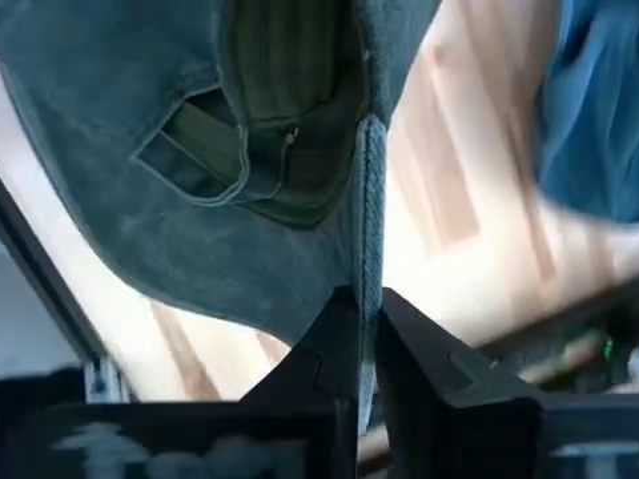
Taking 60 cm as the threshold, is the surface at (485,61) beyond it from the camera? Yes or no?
No.
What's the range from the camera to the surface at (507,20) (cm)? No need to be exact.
27 cm.
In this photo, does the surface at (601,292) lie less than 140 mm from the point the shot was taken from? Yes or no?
No.
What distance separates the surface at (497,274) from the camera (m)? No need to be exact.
0.32 m.
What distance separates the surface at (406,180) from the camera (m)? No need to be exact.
0.30 m.
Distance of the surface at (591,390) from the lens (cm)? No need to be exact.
33 cm.
